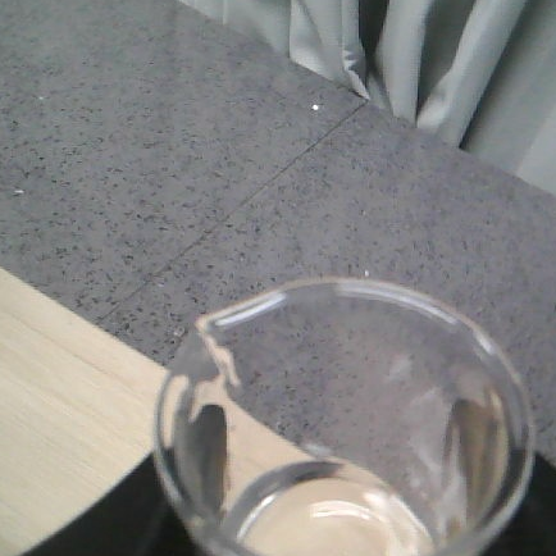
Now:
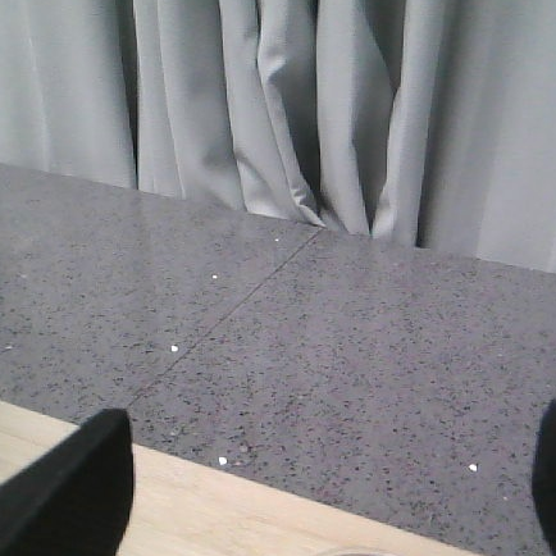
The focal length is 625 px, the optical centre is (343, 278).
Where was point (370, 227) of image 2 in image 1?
[417, 114]
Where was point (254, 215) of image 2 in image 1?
[296, 67]
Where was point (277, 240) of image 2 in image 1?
[315, 107]
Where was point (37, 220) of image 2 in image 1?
[60, 21]
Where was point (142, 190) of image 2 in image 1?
[180, 0]
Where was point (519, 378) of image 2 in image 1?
[525, 337]
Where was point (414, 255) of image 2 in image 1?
[455, 160]
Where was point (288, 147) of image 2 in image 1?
[350, 2]
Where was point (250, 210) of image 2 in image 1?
[293, 58]
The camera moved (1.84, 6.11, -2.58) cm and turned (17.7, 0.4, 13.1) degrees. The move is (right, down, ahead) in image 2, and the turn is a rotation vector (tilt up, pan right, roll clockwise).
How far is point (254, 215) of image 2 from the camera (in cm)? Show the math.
In image 1: (296, 67)
Lens distortion: small
Without the rotation = (296, 67) rotated by (-17.7, -0.4, -13.1) degrees = (271, 281)
Parallax in y = 281 − 215 = 66 px
Pixels from centre = 281 − 278 = 3 px
Depth = (focal length × move down − pixels from centre × move ahead) / parallax = (625 × 6.11 − 3 × (-2.58)) / 66 = (3818.75 − (-7.74)) / 66 = 3826.49 / 66 = 58.0 cm
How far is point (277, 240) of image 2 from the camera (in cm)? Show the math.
In image 1: (315, 107)
Lens distortion: small
Without the rotation = (315, 107) rotated by (-17.7, -0.4, -13.1) degrees = (296, 313)
Parallax in y = 313 − 240 = 73 px
Pixels from centre = 313 − 278 = 35 px
Depth = (focal length × move down − pixels from centre × move ahead) / parallax = (625 × 6.11 − 35 × (-2.58)) / 73 = (3818.75 − (-90.3)) / 73 = 3909.05 / 73 = 53.5 cm
